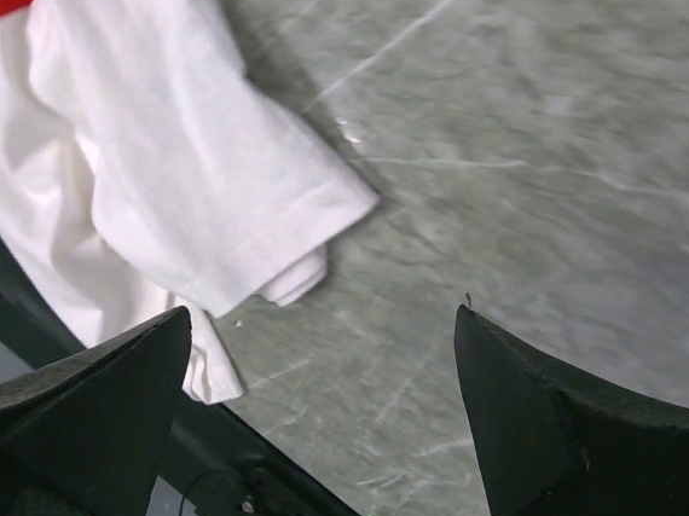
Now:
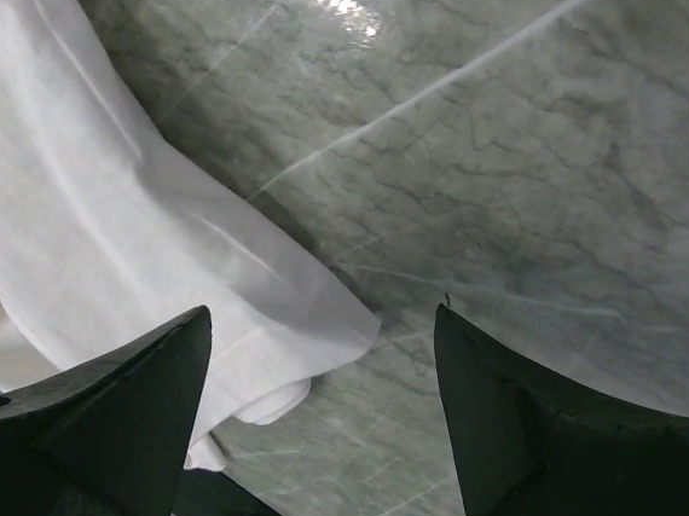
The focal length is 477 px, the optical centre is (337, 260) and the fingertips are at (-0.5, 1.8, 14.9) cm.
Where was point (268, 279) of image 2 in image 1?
[308, 155]
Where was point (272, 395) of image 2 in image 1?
[299, 263]
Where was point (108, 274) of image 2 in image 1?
[196, 163]
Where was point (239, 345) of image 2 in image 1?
[279, 219]
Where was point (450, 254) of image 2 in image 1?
[422, 138]
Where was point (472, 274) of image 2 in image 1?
[437, 151]
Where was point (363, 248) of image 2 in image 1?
[367, 144]
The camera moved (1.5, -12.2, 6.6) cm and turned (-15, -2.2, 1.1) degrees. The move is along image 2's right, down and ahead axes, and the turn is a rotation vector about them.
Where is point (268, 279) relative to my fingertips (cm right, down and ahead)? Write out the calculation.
In image 1: (308, 155)
Lens distortion: small
With the camera's turn undone = (308, 155) rotated by (15, 2.2, -1.1) degrees = (321, 13)
Parallax in y = 13 - 279 = -266 px
Pixels from centre = 13 - 260 = -247 px
Depth = (focal length * move down - pixels from centre * move ahead) / parallax = (477 * (-12.2) - (-247) * 6.6) / (-266) = (-5819.4 - (-1630.2)) / (-266) = -4189.2 / (-266) = 15.7 cm
Right of the camera = (x - centre x) * depth / focal length = (268 - 337) * 15.7 / 477 = -2.3 cm
Down from the camera = (y - centre y) * depth / focal length = (279 - 260) * 15.7 / 477 = 0.6 cm
Offset = (right, down, depth) - fingertips = (-2.3, 0.6, 15.7) - (-0.5, 1.8, 14.9) = (-1.8, -1.2, 0.8) cm
Would closing now pinch that exact spot? maybe
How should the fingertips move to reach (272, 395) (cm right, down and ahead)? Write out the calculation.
In image 1: (299, 263)
Lens distortion: small
With the camera's turn undone = (299, 263) rotated by (15, 2.2, -1.1) degrees = (315, 136)
Parallax in y = 136 - 395 = -259 px
Pixels from centre = 136 - 260 = -124 px
Depth = (focal length * move down - pixels from centre * move ahead) / parallax = (477 * (-12.2) - (-124) * 6.6) / (-259) = (-5819.4 - (-818.4)) / (-259) = -5001 / (-259) = 19.3 cm
Right of the camera = (x - centre x) * depth / focal length = (272 - 337) * 19.3 / 477 = -2.6 cm
Down from the camera = (y - centre y) * depth / focal length = (395 - 260) * 19.3 / 477 = 5.5 cm
Offset = (right, down, depth) - fingertips = (-2.6, 5.5, 19.3) - (-0.5, 1.8, 14.9) = (-2.1, 3.7, 4.4) cm
Would closing now pinch that exact spot? no
